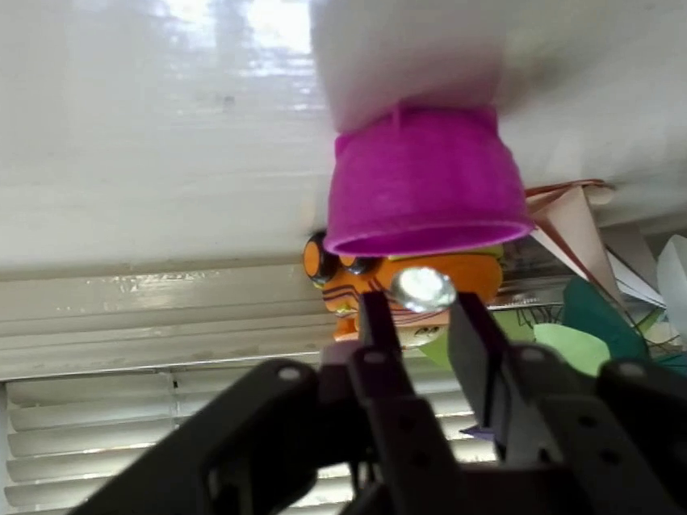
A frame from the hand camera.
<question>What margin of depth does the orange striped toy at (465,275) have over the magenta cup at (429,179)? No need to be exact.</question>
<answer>6 in</answer>
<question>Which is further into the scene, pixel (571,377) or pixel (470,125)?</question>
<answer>Pixel (470,125)</answer>
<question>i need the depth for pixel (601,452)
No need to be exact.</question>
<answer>4 in</answer>
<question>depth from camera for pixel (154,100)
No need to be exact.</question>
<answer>5 in</answer>
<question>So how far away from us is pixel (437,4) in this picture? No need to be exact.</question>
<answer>4 in</answer>
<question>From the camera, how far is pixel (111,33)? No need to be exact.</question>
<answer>4 in</answer>
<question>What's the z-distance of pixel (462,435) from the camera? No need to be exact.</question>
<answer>19 in</answer>
